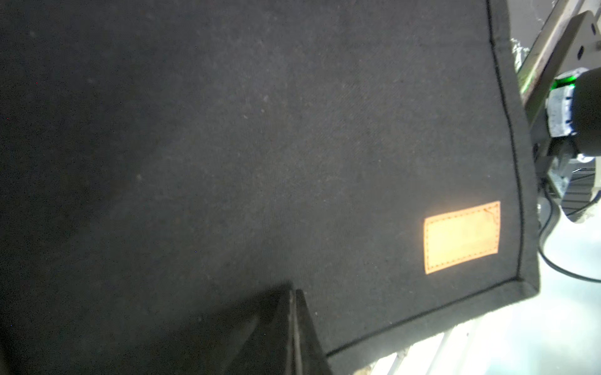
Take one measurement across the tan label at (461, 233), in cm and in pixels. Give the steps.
Actual size ≈ 2.9 cm
Edge pixels: (456, 211), (468, 260)
Apparent size = √((468 − 456)² + (260 − 211)²) = 50 px
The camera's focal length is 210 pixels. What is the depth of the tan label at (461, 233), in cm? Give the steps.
Distance = focal length × actual size / apparent size = 210 × 2.9 / 50 = 12.2 cm
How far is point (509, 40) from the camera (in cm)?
11.9
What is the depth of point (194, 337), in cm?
8.4
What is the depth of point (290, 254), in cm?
9.2
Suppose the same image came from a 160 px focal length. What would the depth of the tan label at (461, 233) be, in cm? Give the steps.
Distance = focal length × actual size / apparent size = 160 × 2.9 / 50 = 9.3 cm
